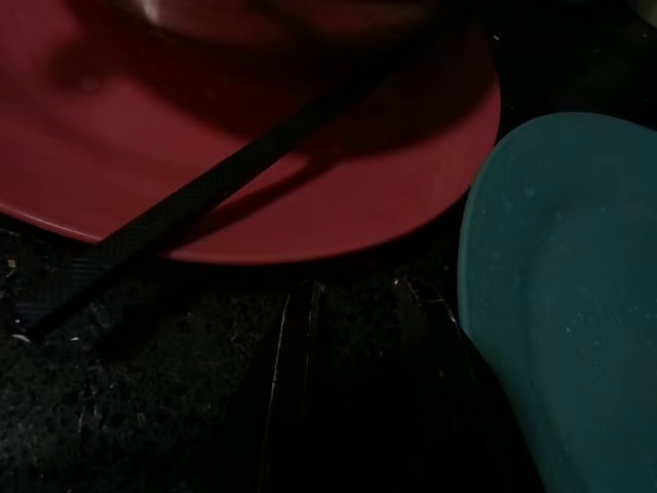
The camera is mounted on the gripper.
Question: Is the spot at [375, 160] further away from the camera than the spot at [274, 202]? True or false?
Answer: True

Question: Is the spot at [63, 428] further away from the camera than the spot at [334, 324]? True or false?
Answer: False

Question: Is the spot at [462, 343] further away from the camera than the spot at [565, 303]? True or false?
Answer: False

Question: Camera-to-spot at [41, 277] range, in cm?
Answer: 9.6

